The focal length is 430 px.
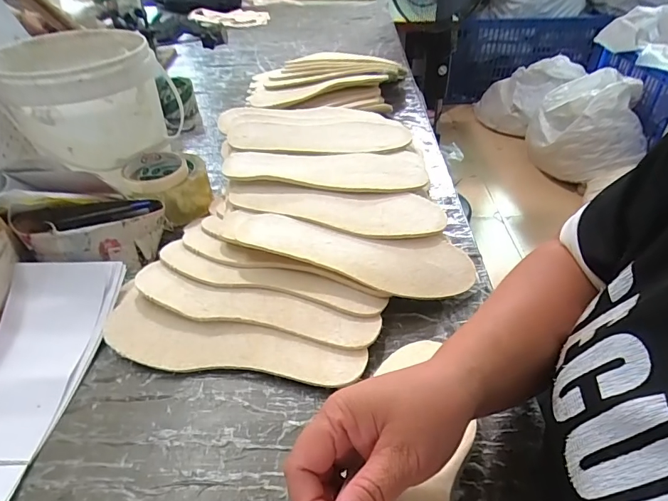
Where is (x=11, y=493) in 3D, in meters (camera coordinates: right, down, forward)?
(-0.251, 0.189, 0.340)

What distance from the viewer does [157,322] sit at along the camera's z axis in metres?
0.45

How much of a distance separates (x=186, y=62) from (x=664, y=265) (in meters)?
1.16

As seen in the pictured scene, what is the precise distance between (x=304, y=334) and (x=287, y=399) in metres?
0.06

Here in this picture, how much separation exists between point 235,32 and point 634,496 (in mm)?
1411

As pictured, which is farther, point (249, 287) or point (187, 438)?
point (249, 287)

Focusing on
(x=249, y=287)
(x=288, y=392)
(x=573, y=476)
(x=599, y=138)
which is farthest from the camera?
(x=599, y=138)

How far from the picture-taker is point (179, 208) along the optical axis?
23.65 inches

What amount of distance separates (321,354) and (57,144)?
45.6 cm

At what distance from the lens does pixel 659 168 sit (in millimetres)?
265

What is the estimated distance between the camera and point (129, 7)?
0.98 metres

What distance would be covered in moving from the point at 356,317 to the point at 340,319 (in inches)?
0.67

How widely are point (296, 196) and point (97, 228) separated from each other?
233 millimetres

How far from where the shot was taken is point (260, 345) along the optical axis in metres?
0.43

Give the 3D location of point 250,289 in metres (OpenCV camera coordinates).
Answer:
(-0.090, 0.043, 0.468)

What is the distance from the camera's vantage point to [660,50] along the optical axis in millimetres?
1800

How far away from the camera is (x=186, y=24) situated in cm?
130.5

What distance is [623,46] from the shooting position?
77.14 inches

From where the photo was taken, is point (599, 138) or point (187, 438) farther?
point (599, 138)

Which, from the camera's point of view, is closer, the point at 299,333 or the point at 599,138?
the point at 299,333

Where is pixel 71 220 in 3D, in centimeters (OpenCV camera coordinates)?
(-32.2, -3.6, 53.3)

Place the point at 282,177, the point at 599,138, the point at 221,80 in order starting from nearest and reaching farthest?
the point at 282,177
the point at 221,80
the point at 599,138

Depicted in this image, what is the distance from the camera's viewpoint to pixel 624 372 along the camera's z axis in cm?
22.2
